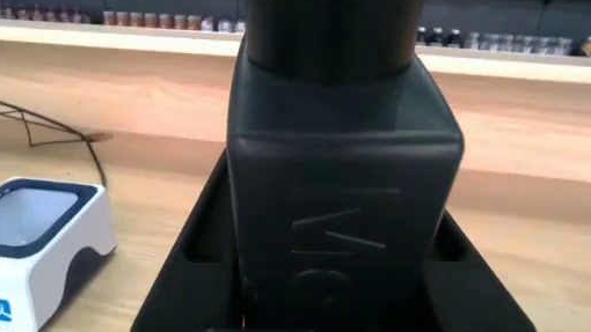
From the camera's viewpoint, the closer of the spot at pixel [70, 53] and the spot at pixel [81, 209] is the spot at pixel [81, 209].
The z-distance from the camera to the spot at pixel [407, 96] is 6.4 cm.
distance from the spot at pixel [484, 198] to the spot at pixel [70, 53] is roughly 66.9 cm
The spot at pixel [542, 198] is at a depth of 51.7 cm.
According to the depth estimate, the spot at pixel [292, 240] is 6.6 cm from the camera.
